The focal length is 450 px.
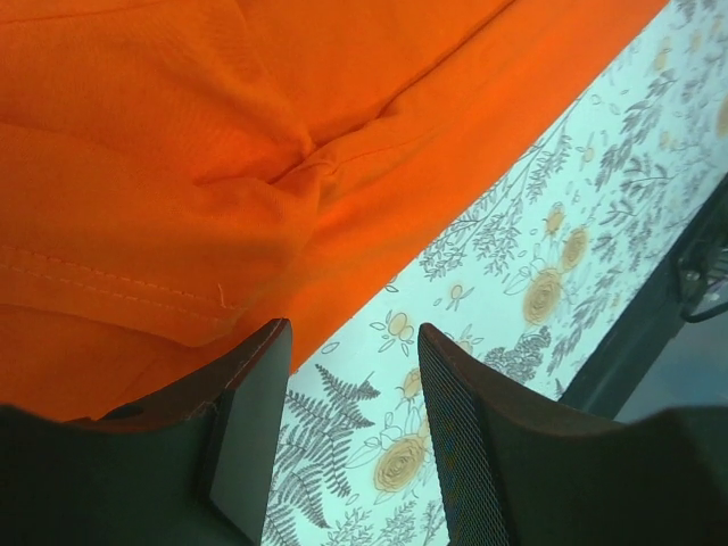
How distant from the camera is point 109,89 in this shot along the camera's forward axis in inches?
5.03

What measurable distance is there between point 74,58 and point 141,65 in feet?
0.055

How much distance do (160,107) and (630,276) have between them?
38.0cm

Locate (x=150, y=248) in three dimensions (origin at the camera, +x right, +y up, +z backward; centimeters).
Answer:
(-6.0, 0.8, -13.1)

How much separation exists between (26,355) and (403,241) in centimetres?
14.4

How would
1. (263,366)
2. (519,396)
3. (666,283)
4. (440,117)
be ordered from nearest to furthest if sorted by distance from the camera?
1. (519,396)
2. (263,366)
3. (440,117)
4. (666,283)

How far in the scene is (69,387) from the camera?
143 millimetres

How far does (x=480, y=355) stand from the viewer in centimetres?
28.7

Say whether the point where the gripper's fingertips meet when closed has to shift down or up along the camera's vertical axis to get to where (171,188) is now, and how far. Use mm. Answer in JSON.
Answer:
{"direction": "up", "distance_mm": 44}

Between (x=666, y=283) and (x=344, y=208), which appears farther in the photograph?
(x=666, y=283)

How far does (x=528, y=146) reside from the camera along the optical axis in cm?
23.3

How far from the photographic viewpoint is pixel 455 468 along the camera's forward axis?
0.090 metres

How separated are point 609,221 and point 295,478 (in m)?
0.280

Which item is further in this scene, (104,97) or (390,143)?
(390,143)

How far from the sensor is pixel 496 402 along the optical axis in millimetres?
80

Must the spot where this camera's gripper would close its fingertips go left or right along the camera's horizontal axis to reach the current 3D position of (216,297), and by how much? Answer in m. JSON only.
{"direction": "left", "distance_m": 0.044}

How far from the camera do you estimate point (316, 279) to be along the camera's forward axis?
0.178 m

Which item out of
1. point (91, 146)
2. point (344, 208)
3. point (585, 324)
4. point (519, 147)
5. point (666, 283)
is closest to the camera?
point (91, 146)

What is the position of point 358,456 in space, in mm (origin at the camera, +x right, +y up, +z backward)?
(2, -101, -251)

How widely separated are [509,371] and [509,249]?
0.307 feet

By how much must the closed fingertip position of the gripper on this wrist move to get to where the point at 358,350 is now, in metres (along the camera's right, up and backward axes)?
(0.003, -0.019, -0.077)

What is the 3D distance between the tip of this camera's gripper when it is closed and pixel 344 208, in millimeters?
56

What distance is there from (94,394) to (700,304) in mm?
526

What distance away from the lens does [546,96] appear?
233 mm

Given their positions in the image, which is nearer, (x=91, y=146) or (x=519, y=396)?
(x=519, y=396)

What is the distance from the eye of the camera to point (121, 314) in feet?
0.446

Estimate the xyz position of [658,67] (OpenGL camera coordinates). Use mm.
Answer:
(207, 143, -301)
